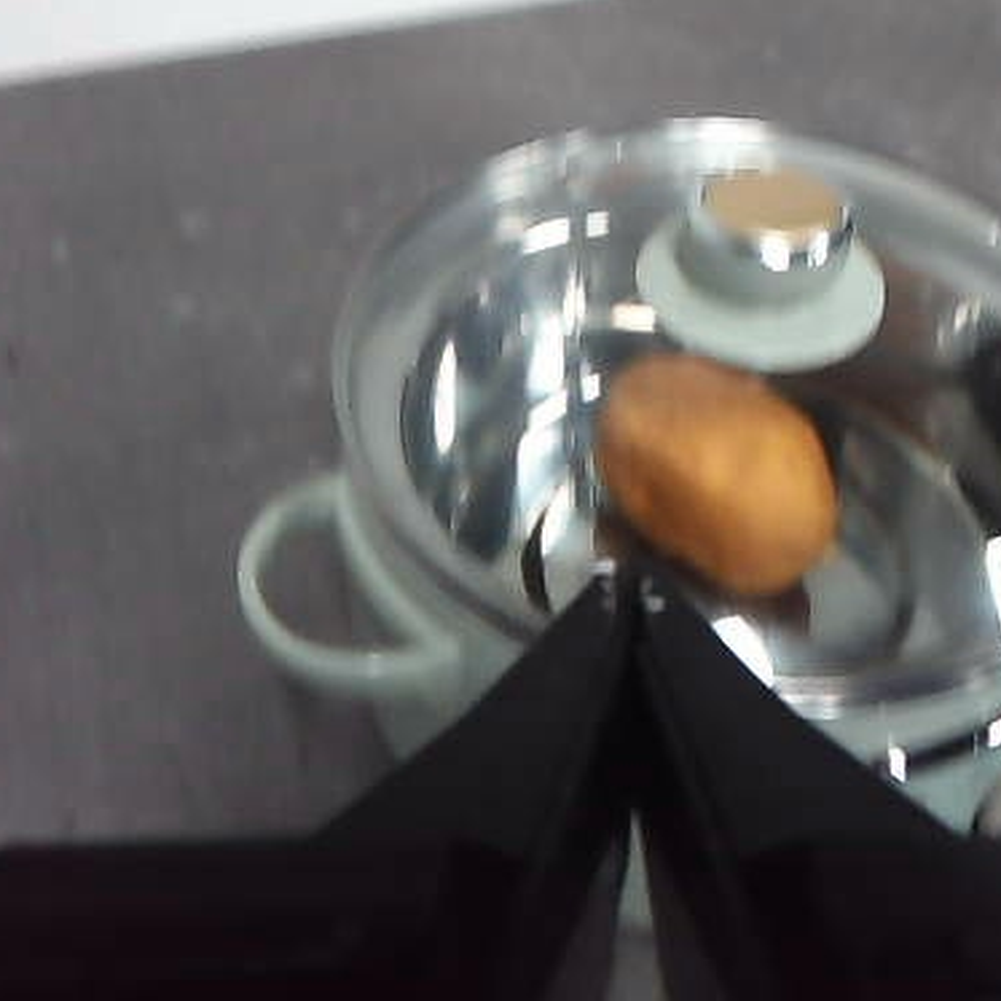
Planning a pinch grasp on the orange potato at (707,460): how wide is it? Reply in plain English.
Something like 2.4 inches.
